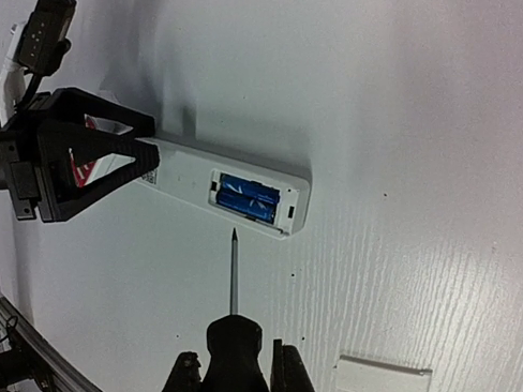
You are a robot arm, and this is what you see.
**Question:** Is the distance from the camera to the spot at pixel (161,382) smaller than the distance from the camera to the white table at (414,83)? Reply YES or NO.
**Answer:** NO

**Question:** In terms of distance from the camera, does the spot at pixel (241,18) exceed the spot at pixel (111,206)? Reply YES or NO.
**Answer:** NO

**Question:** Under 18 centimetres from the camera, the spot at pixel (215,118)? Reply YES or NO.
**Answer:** NO

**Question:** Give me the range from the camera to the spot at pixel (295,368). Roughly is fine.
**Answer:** Roughly 8 centimetres.

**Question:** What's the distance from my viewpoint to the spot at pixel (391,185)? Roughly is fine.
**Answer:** Maybe 19 centimetres.

